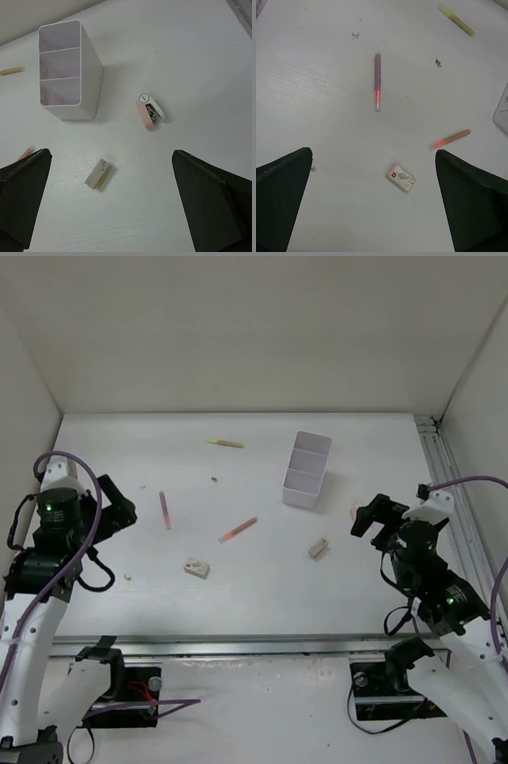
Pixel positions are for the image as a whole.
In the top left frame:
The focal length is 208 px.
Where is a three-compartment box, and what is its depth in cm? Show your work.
Location: (92, 78)
Edges: (70, 21), (72, 120)
Size in pixels = √((72 − 70)² + (120 − 21)²) = 99 px
Physical size ≈ 19.6 cm
Depth = focal length × physical size / size in pixels = 208 × 19.6 / 99 = 41.2 cm
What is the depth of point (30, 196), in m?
0.116
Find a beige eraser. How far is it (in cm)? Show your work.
Location: (99, 174)
Edges: (90, 187), (108, 162)
Size in pixels = √((108 − 90)² + (187 − 162)²) = 31 px
Physical size ≈ 5.3 cm
Depth = focal length × physical size / size in pixels = 208 × 5.3 / 31 = 35.6 cm
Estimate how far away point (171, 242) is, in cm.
31.3
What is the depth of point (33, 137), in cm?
47.6
